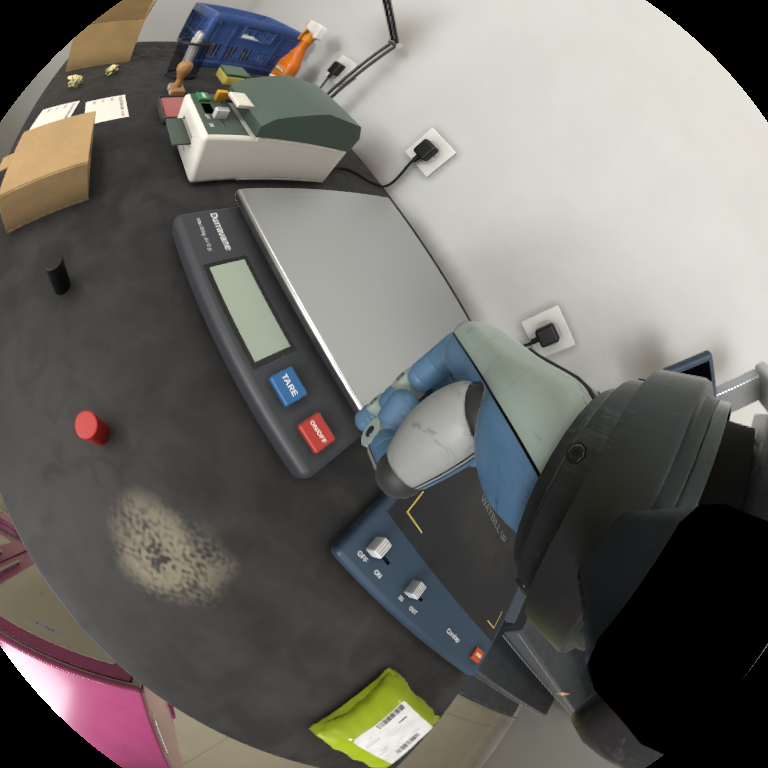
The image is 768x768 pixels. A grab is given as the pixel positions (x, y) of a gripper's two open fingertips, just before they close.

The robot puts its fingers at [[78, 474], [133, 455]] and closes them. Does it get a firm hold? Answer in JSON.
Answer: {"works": false, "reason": "slips"}

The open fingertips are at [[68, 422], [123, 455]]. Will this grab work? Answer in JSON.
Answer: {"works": true}

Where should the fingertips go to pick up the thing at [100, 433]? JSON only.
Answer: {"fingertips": [[87, 456], [107, 406]]}

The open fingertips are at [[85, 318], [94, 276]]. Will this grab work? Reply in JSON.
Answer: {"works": false, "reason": "misses"}

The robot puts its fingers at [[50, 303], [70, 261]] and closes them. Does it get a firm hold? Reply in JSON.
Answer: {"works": true}

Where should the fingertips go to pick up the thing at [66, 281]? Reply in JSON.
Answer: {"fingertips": [[43, 294], [78, 269]]}

